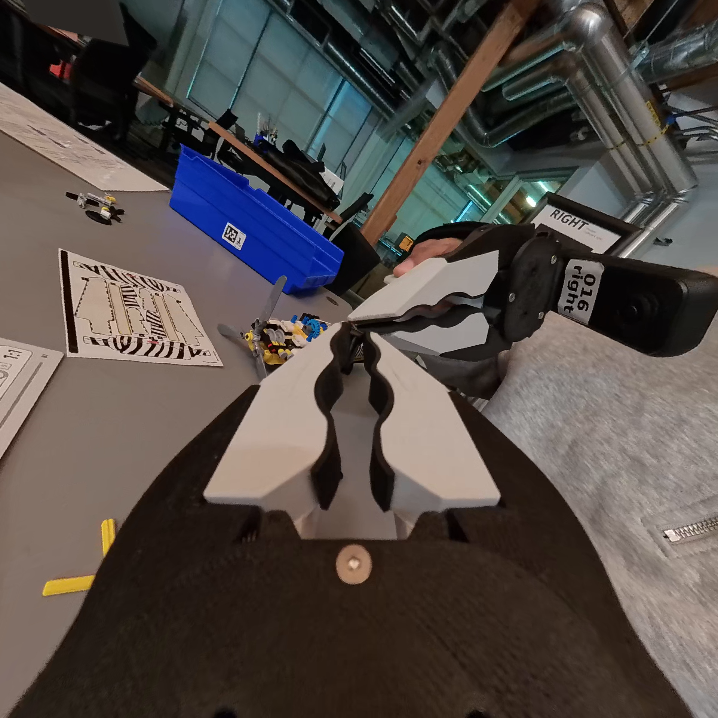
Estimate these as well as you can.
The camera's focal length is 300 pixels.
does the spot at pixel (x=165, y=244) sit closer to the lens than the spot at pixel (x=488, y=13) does Yes.
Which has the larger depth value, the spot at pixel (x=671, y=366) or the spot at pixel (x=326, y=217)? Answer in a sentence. Of the pair the spot at pixel (x=671, y=366) and the spot at pixel (x=326, y=217), the one farther out is the spot at pixel (x=326, y=217).
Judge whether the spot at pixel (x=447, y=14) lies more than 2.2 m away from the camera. Yes.
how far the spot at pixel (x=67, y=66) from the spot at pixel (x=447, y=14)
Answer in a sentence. The direct distance between the spot at pixel (x=67, y=66) and the spot at pixel (x=447, y=14) works out to 3.43 m.
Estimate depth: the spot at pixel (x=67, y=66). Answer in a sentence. The range from the camera to the spot at pixel (x=67, y=66) is 1.84 m.
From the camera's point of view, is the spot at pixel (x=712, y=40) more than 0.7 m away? Yes.
